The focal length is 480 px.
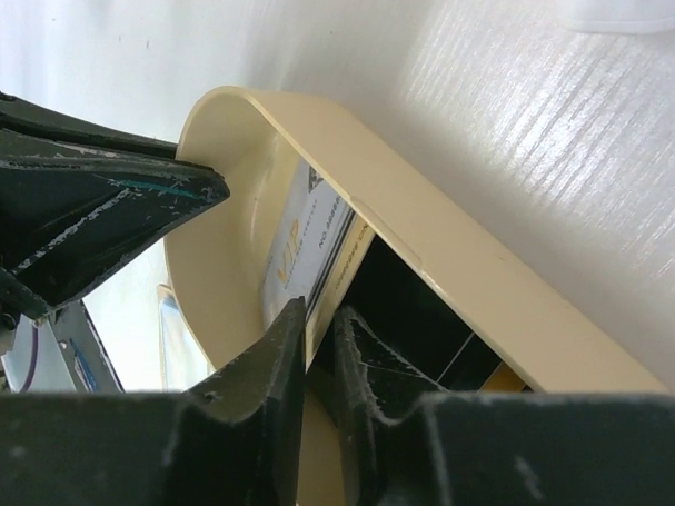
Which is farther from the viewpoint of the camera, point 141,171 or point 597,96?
point 141,171

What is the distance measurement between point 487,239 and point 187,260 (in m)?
0.119

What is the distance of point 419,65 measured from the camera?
0.486 feet

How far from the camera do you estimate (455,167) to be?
0.145 metres

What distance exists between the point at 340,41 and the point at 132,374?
1.062 ft

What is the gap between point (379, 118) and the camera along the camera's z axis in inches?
6.37

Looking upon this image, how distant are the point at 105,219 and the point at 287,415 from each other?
0.390 ft

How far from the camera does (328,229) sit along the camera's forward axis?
0.505 ft

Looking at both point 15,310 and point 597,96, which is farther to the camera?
point 15,310

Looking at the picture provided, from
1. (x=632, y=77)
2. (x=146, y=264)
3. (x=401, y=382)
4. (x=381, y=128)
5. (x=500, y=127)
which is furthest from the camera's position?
(x=146, y=264)

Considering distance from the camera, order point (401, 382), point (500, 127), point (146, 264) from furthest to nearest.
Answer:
point (146, 264) > point (500, 127) > point (401, 382)

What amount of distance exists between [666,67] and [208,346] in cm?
16.3

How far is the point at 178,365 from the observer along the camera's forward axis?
0.978 feet

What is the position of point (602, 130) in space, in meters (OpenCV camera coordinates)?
(0.063, -0.029, 0.115)

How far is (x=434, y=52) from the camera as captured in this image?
0.144 metres

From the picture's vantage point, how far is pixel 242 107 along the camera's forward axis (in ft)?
0.543

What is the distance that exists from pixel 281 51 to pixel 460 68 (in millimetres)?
85

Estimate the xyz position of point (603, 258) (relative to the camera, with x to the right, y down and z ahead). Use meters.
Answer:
(0.065, 0.001, 0.119)

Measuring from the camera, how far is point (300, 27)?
183 millimetres

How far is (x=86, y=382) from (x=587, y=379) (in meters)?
0.500

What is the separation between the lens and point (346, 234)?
14.6cm

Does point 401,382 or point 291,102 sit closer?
point 401,382

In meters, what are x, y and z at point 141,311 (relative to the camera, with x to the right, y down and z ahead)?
(-0.143, 0.043, 0.346)
